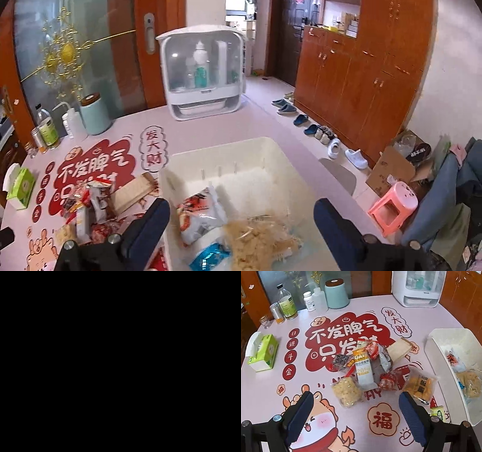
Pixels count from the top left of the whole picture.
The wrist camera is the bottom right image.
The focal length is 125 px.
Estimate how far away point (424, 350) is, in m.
0.39
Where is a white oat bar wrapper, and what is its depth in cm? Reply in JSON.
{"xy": [363, 370], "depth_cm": 33.4}
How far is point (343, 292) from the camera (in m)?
0.52
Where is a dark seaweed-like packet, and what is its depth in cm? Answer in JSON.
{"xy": [340, 361], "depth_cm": 36.2}
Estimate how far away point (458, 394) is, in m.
0.22
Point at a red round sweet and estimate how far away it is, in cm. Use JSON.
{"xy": [388, 381], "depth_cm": 30.9}
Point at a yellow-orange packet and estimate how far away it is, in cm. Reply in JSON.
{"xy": [419, 386], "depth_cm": 27.8}
